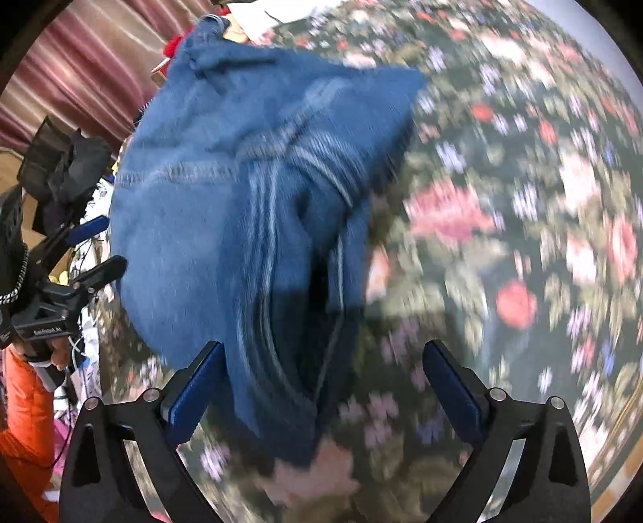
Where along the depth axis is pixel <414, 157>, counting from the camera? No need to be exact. Depth: 0.18 m.
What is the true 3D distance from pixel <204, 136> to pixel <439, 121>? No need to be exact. Somewhere around 0.20 m.
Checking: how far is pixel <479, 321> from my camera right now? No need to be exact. It's 0.12 m away.
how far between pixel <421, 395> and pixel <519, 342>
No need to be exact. Estimated: 0.06 m.
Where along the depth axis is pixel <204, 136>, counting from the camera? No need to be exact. Approximately 0.14 m.
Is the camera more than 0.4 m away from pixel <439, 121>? no
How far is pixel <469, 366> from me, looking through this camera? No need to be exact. Somewhere near 0.11 m.
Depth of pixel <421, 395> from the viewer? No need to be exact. Close to 0.11 m.
